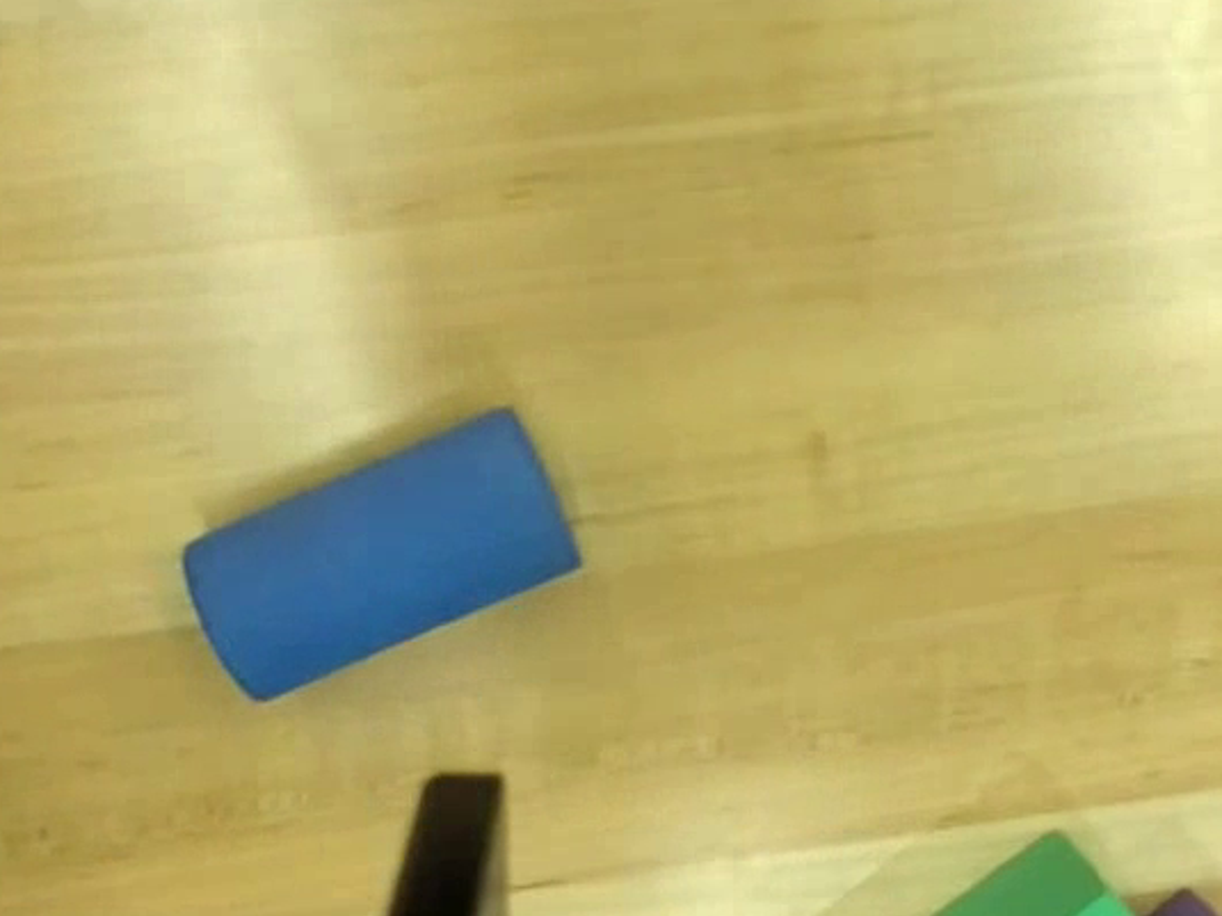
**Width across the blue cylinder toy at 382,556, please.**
3.7 cm

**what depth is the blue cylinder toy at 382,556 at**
33.9 cm

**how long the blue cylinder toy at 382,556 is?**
7.8 cm

